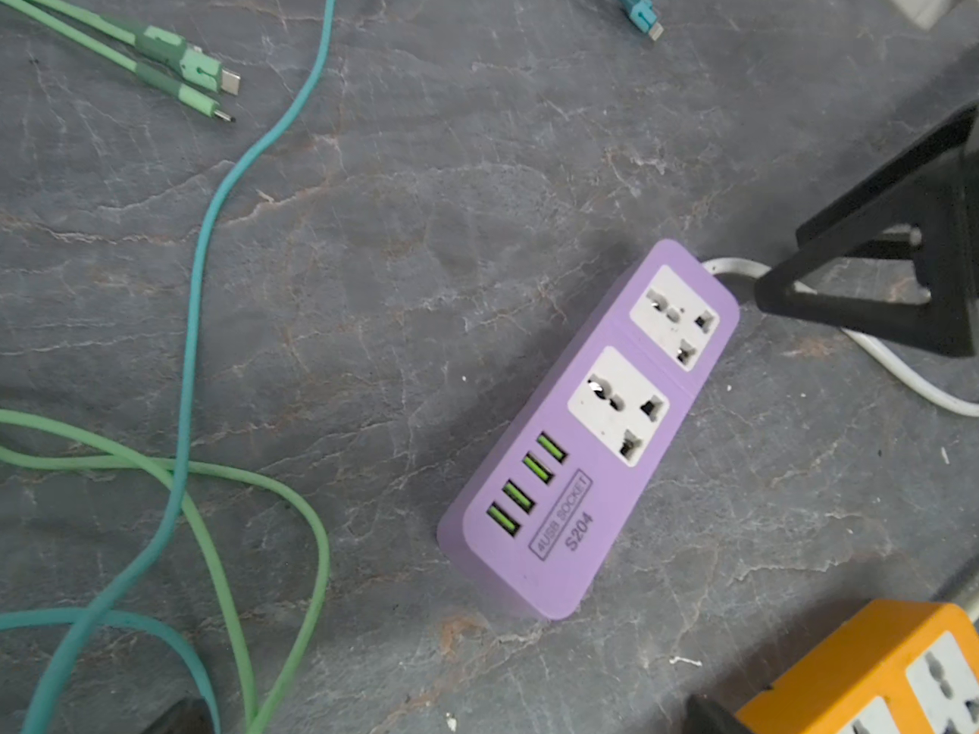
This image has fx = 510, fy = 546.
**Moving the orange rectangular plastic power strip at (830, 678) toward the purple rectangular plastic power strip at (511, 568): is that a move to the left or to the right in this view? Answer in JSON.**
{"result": "left"}

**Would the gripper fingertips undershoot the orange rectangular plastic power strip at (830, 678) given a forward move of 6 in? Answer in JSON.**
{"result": false}

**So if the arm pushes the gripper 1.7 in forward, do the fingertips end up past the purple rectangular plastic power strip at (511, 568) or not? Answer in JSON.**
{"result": false}

